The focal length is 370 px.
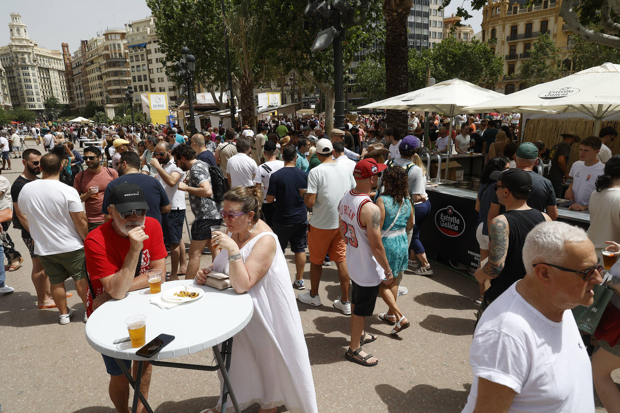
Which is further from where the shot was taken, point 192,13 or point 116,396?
point 192,13

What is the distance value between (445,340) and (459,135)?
28.7 ft

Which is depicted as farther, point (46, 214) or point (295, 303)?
point (46, 214)

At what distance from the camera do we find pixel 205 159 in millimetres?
6324

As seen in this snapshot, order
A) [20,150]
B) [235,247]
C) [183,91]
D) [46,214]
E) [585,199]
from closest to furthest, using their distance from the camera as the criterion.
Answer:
[235,247], [46,214], [585,199], [183,91], [20,150]

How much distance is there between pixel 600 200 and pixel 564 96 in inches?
113

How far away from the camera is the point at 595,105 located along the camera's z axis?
22.6ft

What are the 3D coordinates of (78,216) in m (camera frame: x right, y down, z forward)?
(-2.44, 0.10, 3.91)

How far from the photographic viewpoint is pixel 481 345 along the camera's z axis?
1.40m

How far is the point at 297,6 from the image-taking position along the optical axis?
1750 cm

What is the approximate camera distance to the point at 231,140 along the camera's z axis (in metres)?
8.85

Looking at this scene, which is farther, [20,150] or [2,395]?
[20,150]

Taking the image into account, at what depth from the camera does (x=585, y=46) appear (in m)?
29.8

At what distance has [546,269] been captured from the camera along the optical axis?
144 cm

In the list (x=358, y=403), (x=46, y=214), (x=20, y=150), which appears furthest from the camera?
(x=20, y=150)

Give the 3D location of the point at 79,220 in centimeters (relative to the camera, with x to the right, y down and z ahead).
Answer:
(-244, 15, 392)

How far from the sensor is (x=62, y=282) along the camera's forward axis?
4.15 meters

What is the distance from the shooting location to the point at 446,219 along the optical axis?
5555 millimetres

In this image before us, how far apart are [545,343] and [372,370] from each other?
2.17m

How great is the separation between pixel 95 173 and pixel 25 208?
1137 millimetres

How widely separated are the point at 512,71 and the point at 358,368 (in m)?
68.1

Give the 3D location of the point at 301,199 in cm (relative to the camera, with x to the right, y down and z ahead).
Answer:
(-11, -9, 478)

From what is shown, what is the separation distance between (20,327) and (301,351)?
3776 mm
